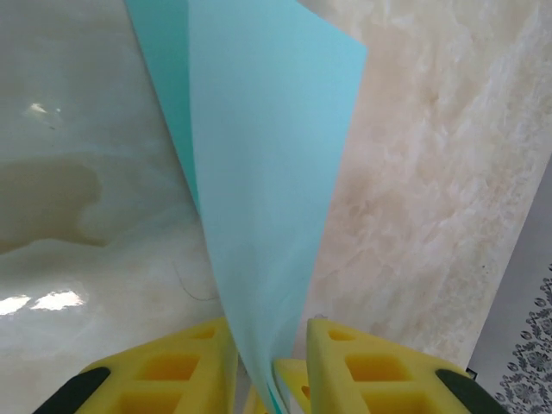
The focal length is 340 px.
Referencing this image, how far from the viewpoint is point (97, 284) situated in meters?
0.110

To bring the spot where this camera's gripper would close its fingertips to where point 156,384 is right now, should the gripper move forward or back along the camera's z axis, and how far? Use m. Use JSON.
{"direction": "back", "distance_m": 0.034}

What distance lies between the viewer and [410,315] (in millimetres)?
302

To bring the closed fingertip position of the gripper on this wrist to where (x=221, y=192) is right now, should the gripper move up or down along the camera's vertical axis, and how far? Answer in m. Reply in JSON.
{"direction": "up", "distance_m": 0.040}

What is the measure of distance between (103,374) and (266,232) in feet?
0.268

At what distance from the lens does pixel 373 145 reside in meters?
0.186

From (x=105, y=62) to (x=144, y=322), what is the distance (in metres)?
0.089

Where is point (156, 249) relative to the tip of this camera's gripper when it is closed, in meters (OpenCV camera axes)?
(-0.041, -0.020, 0.026)

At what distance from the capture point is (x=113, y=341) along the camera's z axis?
0.394 feet

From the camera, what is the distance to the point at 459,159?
0.266m

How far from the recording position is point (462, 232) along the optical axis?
0.324 metres

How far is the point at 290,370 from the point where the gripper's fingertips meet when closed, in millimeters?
21

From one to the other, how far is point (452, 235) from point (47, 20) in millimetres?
323

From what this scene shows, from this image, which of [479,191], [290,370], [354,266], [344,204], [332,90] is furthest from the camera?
[479,191]

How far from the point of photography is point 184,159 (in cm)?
11.2

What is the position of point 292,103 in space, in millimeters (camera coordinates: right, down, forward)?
(9, -41, 131)

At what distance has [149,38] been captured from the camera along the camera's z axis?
3.76 inches

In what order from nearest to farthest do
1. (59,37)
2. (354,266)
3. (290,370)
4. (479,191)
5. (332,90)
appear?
(59,37), (290,370), (332,90), (354,266), (479,191)

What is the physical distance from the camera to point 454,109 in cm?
23.5

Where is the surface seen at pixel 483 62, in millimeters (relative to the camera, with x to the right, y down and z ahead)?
(153, -106, 242)

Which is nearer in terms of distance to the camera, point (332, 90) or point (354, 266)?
point (332, 90)

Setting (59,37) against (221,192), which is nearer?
(59,37)

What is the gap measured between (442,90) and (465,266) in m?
0.226

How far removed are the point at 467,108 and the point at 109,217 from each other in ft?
0.837

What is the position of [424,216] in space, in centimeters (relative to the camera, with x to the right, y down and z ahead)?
(11.7, 0.5, 25.7)

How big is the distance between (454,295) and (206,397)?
0.383 m
